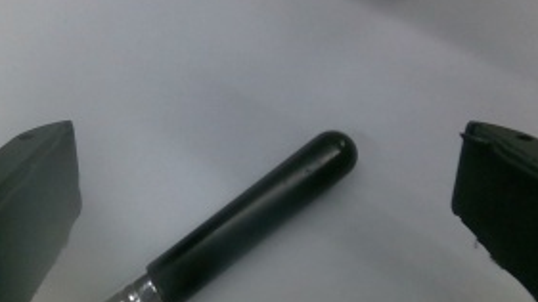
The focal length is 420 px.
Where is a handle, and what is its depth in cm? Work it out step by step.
Pixel: (253, 216)
Edge pixels: (195, 230), (224, 266)
Span in the image = √((224 − 195)² + (266 − 230)²) = 46 px
Actual span ≈ 1.4 cm
Depth = focal length × actual span ÷ span in the image = 420 × 1.4 ÷ 46 = 12.8 cm
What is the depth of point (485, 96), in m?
0.152
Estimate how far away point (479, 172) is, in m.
0.081
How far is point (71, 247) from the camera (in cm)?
15.1
